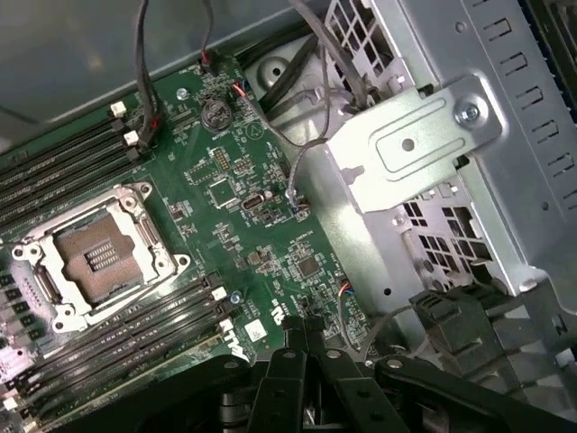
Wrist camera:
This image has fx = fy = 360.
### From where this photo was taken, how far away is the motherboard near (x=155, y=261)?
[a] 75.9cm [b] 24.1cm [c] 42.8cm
[b]

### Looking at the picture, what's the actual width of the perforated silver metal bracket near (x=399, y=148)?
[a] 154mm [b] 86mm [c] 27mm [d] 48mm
[d]

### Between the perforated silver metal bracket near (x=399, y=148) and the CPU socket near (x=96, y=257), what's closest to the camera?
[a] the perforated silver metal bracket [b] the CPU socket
[a]

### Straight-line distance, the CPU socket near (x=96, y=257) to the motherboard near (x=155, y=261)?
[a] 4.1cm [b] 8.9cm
[a]

